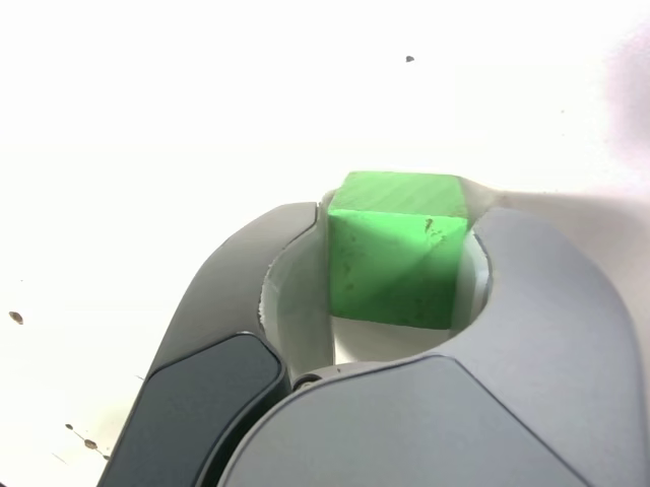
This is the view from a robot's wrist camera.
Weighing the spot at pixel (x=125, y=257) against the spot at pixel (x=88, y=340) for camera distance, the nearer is the spot at pixel (x=125, y=257).
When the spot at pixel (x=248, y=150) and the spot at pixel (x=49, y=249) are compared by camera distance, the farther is the spot at pixel (x=49, y=249).
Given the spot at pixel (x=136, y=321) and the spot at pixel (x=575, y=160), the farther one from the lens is the spot at pixel (x=136, y=321).
